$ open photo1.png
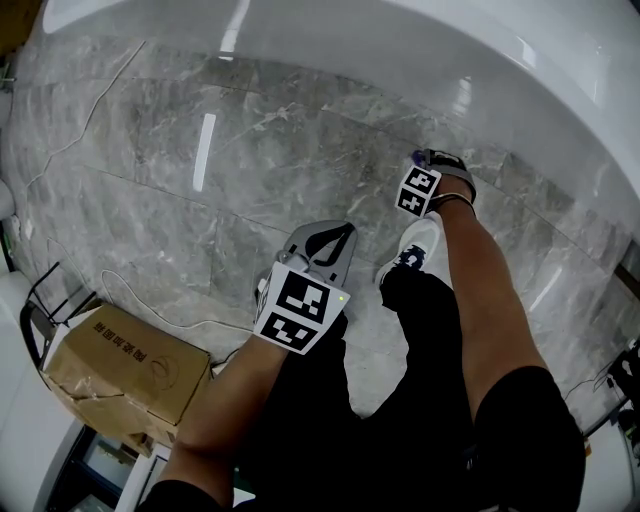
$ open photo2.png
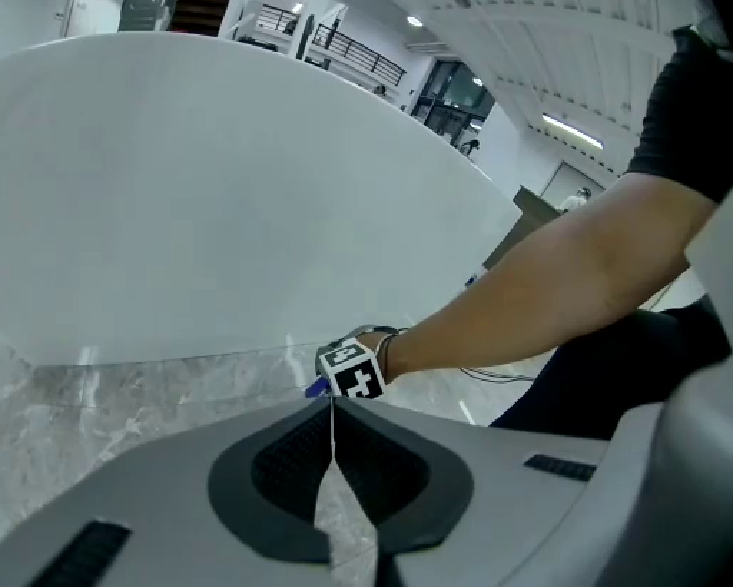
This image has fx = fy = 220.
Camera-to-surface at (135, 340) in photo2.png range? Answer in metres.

approx. 0.258 metres

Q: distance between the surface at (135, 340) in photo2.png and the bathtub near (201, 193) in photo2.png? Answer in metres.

approx. 0.320 metres

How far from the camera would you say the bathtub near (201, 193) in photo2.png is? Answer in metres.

approx. 0.188 metres

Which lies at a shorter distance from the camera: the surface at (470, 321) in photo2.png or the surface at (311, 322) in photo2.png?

the surface at (470, 321) in photo2.png

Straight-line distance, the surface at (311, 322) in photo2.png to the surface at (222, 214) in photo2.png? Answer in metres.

approx. 0.335 metres

